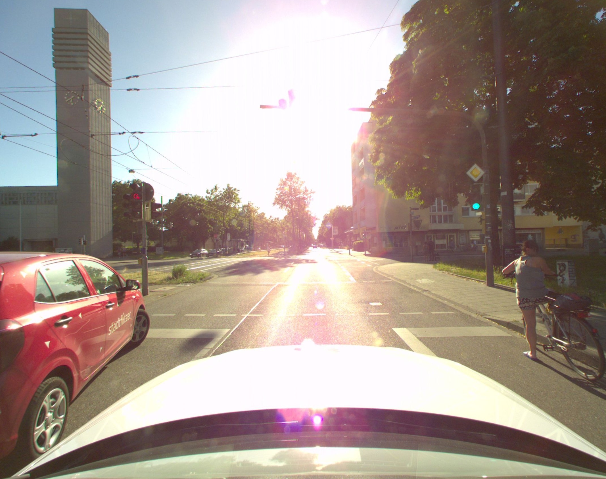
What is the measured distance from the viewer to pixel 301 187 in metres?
49.8

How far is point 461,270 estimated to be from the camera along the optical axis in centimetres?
1141

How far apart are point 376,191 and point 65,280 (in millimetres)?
38922

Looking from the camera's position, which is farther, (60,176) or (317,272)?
(60,176)

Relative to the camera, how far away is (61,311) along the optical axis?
227 centimetres

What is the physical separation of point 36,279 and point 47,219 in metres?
76.5

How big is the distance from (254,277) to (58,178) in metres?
50.1

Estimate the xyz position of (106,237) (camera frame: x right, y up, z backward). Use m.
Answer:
(-33.59, 0.34, -48.97)

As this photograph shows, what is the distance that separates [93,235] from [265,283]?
47474 millimetres

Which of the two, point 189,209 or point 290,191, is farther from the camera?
point 189,209

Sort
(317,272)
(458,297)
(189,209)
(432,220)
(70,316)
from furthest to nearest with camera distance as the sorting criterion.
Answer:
(189,209), (432,220), (317,272), (458,297), (70,316)

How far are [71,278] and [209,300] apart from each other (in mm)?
5296

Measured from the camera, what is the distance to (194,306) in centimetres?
714

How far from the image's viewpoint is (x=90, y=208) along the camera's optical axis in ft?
149

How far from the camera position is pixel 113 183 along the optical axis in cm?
6241

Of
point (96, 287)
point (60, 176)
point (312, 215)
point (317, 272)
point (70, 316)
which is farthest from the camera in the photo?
point (312, 215)

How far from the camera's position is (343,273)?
14042mm

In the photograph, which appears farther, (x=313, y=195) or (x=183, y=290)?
(x=313, y=195)

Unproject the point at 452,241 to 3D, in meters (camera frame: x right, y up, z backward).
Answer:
(20.19, -0.28, -36.16)

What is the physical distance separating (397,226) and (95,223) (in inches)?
1888

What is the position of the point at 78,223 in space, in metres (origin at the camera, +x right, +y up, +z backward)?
(-35.31, 2.48, -45.14)

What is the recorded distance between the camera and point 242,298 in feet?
25.9

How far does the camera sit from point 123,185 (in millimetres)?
62073
